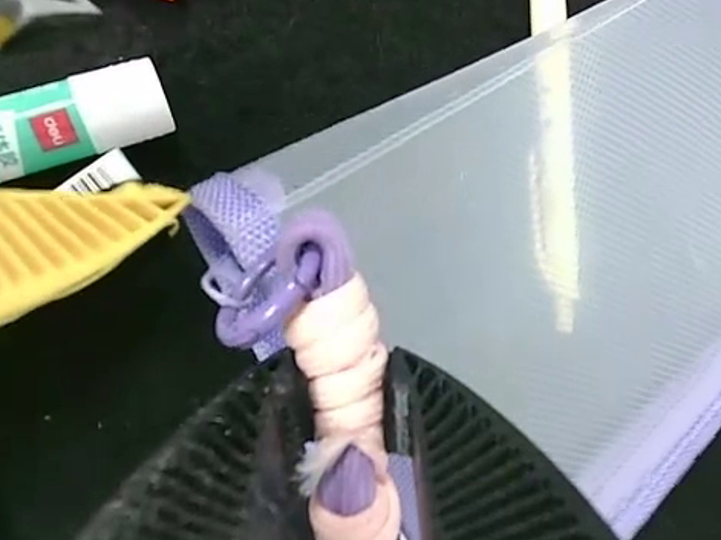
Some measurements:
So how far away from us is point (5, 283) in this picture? 4.1 inches.
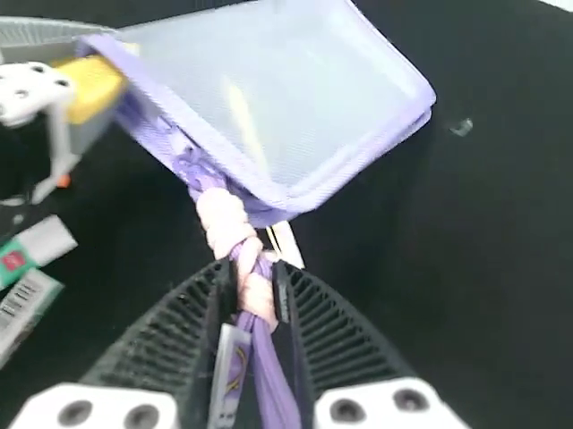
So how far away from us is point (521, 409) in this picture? 10.0 inches.
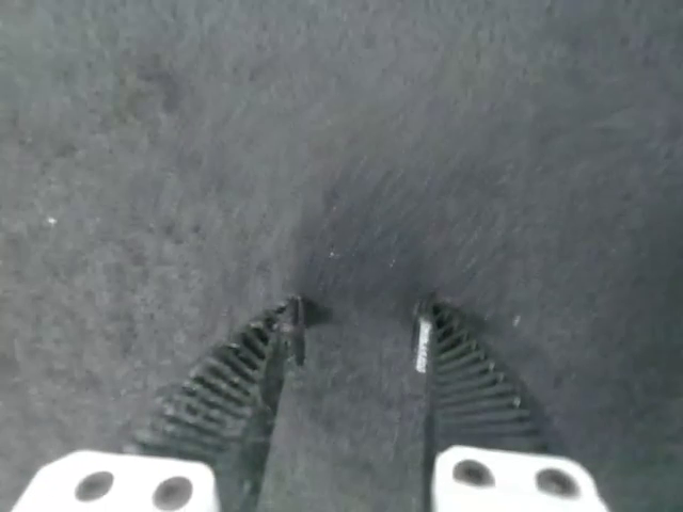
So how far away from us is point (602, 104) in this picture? 4.3 inches.
